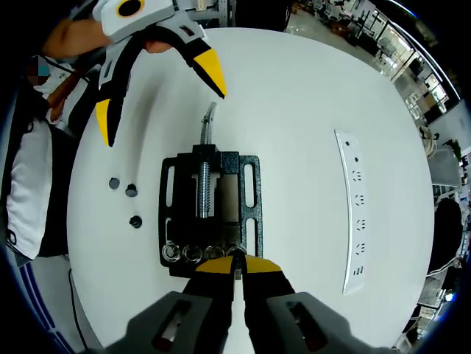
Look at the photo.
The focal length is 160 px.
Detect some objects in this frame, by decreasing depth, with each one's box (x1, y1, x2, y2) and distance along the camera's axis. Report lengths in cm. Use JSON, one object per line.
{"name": "white power strip", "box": [335, 131, 369, 294], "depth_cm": 22.4}
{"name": "small black knob", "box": [109, 178, 120, 190], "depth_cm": 19.2}
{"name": "small black knob", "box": [125, 184, 138, 198], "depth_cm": 18.8}
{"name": "small black knob", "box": [130, 215, 142, 229], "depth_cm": 18.0}

